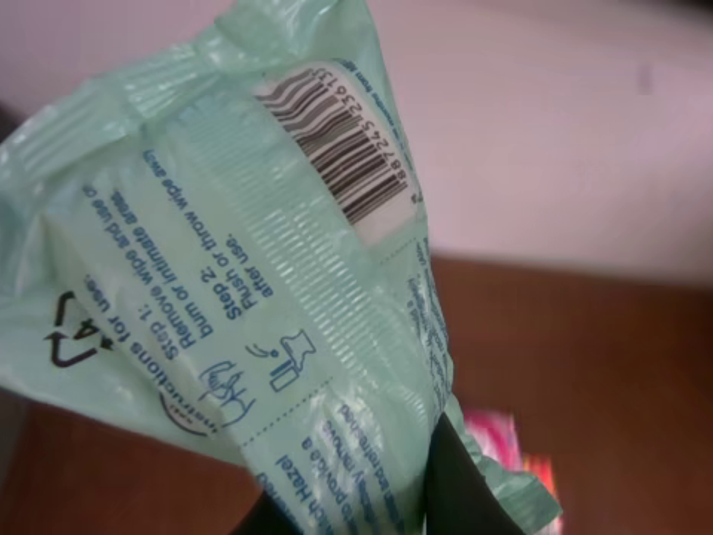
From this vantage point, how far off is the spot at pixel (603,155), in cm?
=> 59.8 cm
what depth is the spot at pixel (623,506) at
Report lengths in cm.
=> 58.0 cm
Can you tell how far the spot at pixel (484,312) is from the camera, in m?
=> 0.718 m
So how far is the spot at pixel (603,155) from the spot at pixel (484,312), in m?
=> 0.272 m
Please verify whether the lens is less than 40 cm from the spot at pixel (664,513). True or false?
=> false
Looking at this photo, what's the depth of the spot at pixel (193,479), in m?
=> 0.471 m
